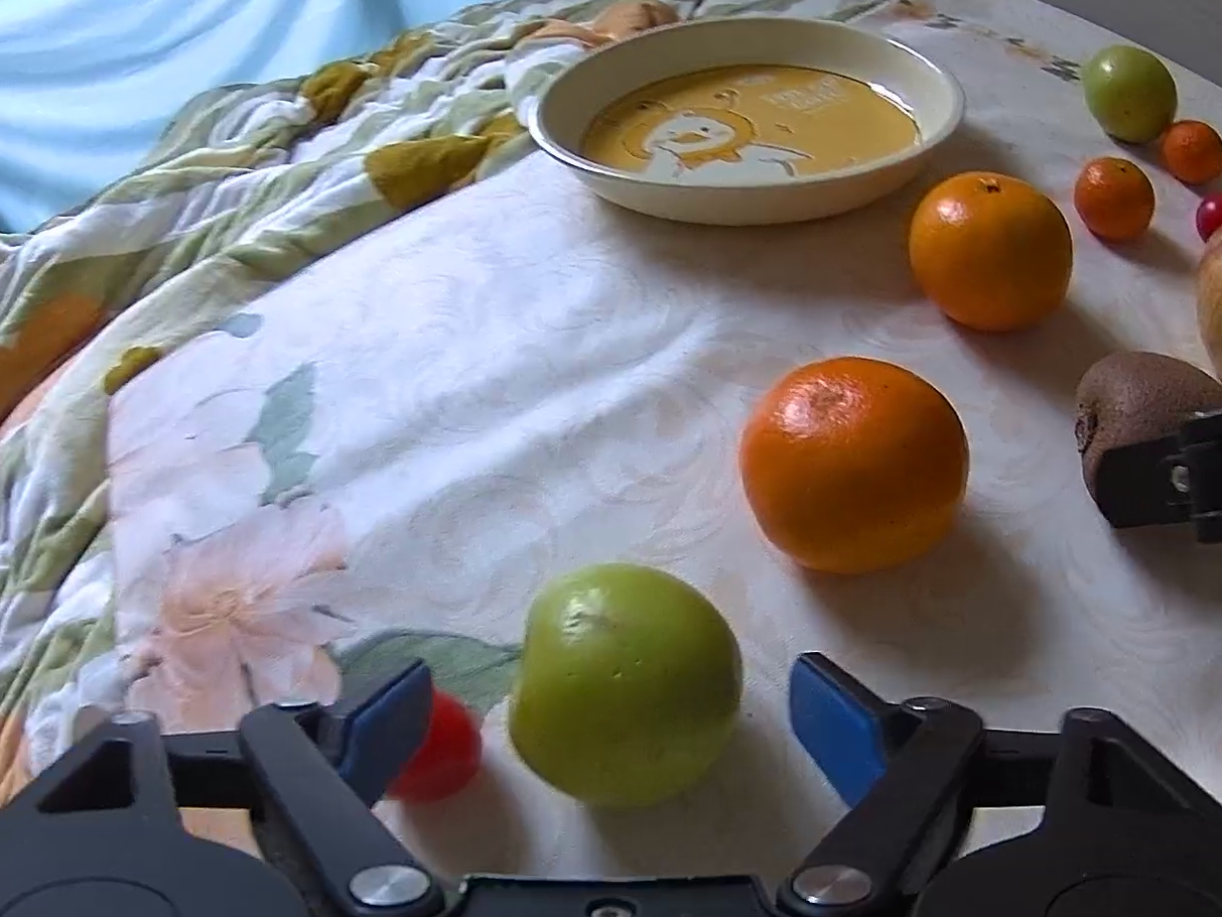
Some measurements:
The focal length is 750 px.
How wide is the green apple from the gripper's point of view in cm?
Approx. 4.5 cm

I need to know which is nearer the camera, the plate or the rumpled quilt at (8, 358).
The plate

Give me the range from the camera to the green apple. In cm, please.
Approx. 13.6 cm

